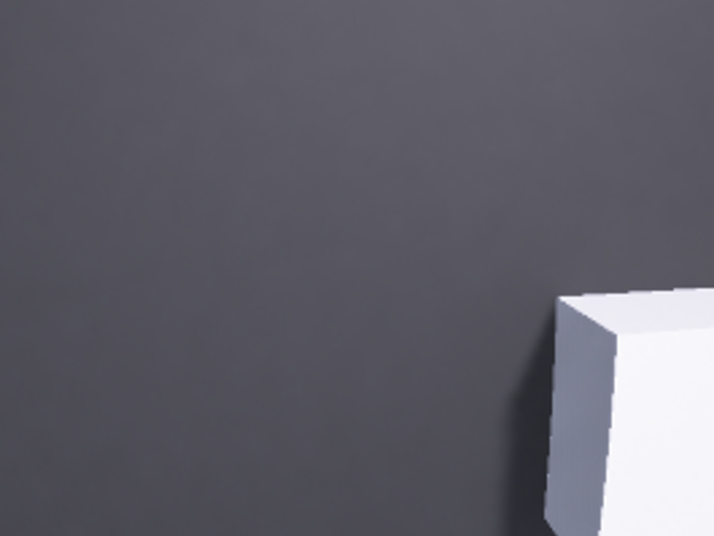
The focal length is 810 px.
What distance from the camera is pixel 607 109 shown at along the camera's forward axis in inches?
6.16

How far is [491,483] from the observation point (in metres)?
0.17

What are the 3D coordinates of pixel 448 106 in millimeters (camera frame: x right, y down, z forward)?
(18, -31, 153)

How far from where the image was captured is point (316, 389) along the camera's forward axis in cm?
16.0

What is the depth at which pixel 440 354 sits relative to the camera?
0.16 meters

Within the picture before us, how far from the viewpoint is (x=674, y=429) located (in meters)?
0.14

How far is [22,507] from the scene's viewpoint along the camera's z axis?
0.16m

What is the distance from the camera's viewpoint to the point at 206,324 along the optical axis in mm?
155

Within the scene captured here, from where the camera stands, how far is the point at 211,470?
160mm

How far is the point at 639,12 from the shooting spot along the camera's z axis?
0.15 metres
